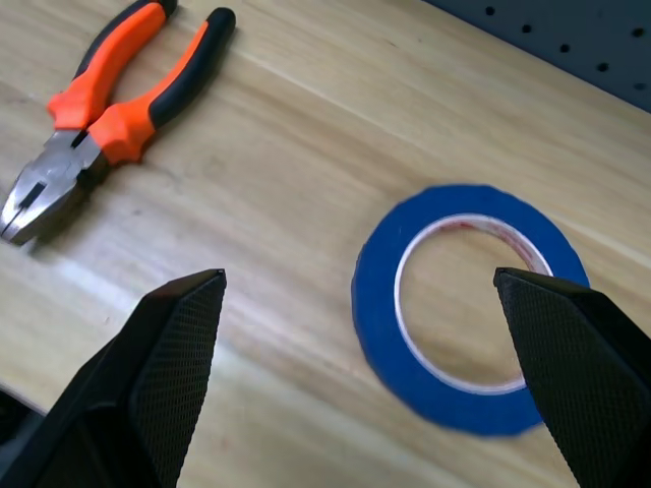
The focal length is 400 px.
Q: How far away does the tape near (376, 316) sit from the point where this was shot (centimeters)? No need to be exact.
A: 18
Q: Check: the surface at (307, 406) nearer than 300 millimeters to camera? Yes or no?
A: yes
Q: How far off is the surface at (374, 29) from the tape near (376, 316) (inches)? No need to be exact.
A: 7
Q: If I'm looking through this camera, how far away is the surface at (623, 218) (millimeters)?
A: 223
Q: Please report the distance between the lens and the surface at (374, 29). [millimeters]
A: 240
